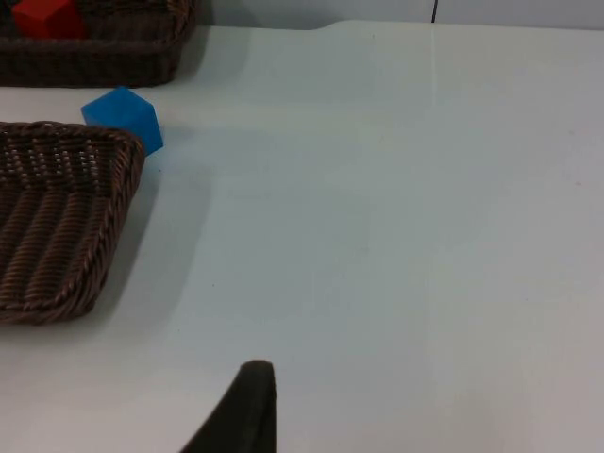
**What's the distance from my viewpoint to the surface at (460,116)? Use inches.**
It's 23.9 inches away.

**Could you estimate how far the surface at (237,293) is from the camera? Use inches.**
Estimated at 18.4 inches.

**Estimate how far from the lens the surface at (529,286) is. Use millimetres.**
Maybe 466 millimetres.

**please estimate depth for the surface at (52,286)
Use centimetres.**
45.8 centimetres from the camera.

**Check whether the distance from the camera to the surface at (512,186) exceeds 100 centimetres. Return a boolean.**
False

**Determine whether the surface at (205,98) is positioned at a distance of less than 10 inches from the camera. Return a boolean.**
False

